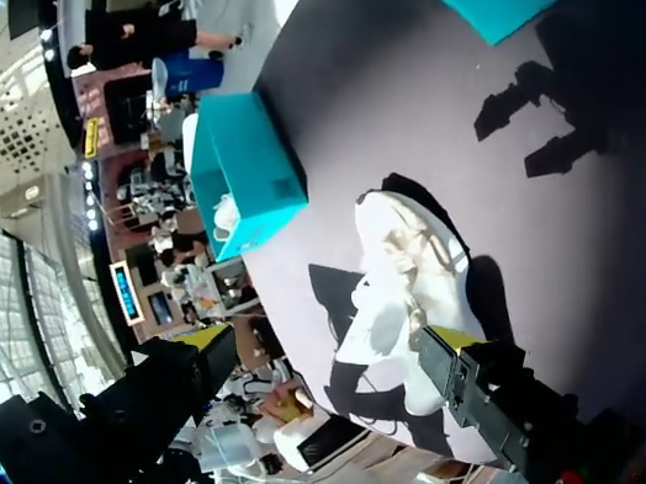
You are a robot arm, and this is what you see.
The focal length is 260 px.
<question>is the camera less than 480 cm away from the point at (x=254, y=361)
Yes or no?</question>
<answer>yes</answer>
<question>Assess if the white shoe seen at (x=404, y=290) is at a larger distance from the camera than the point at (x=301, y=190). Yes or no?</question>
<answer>no</answer>
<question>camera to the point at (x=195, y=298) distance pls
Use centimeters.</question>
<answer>253.8</answer>
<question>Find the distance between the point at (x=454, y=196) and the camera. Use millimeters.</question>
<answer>263</answer>
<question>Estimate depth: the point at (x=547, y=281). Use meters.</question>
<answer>0.193</answer>
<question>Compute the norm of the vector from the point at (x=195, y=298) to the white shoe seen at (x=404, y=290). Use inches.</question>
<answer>109.4</answer>
